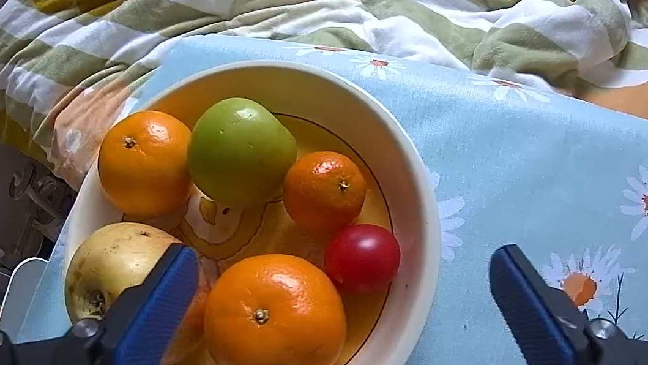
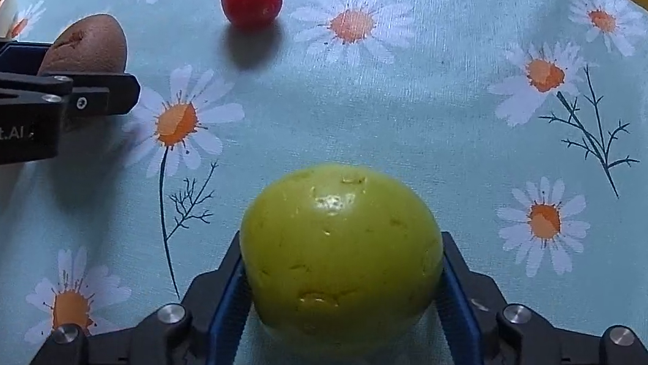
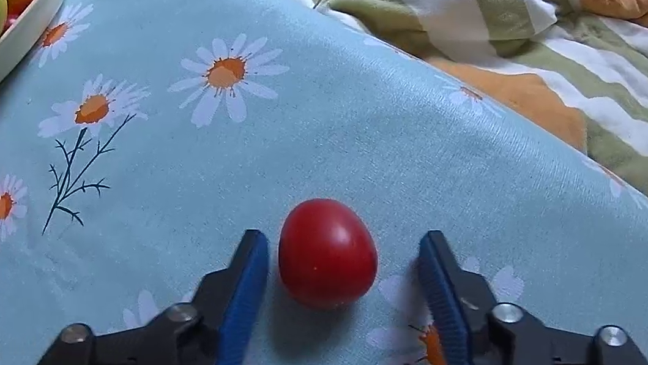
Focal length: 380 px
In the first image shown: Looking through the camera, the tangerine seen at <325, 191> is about 0.158 metres away.
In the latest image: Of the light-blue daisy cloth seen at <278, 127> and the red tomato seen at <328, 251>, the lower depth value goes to the red tomato.
